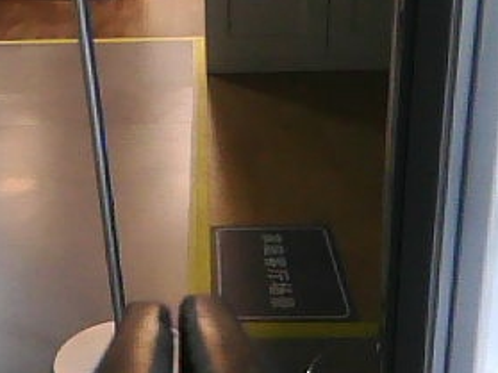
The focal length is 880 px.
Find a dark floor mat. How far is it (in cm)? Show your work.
Position in the image: (279, 273)
Endpoints: (215, 273), (341, 273)
Size in the image = 341 − 215 = 126 px
True size ≈ 28.8 cm
Distance = focal length × true size / size in the image = 880 × 28.8 / 126 = 201.1 cm
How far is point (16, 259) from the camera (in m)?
2.146
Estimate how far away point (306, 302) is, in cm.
189.8
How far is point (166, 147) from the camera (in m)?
2.790
